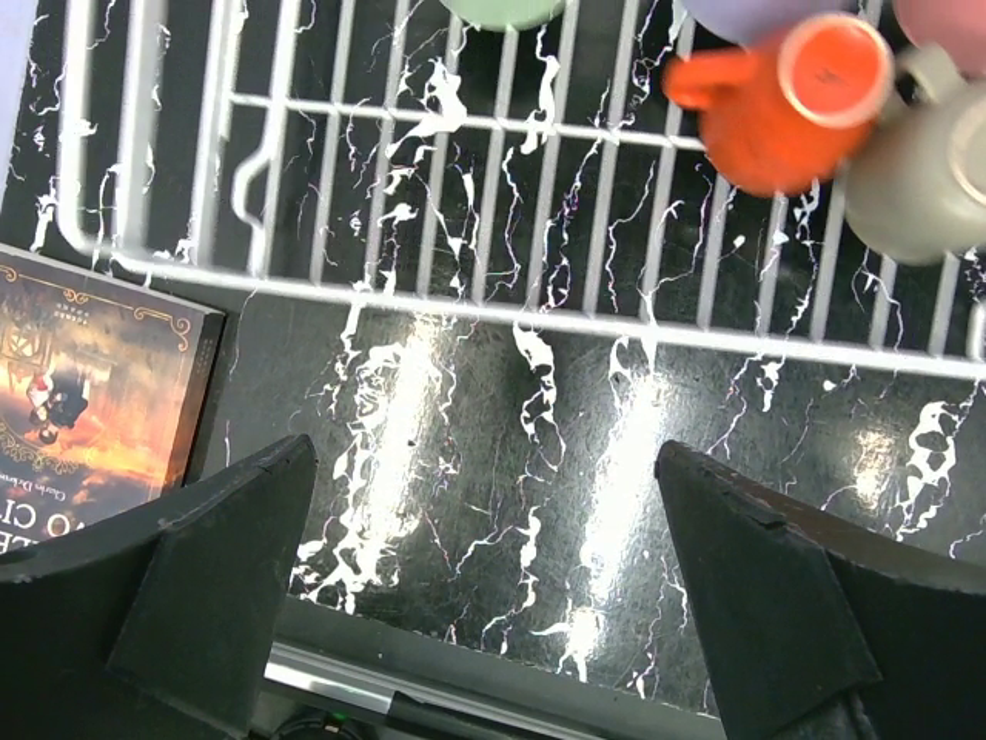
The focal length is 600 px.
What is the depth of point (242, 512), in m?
0.106
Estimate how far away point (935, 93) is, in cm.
21.7
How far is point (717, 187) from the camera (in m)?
0.315
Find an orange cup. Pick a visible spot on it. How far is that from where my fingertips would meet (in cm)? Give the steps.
Where the fingertips would meet: pixel (487, 453), depth ~ 14.9 cm
Orange cup: pixel (792, 104), depth ~ 21.4 cm
Forward = object depth - fingertip depth = 21.4 - 14.9 = 6.5 cm
Right of the fingertips ~ 10.9 cm
Down from the fingertips ~ -11.7 cm
Total distance = sqrt(forward**2 + right**2 + down**2) = sqrt(6.5**2 + 10.9**2 + (-11.7)**2) = 17.3 cm
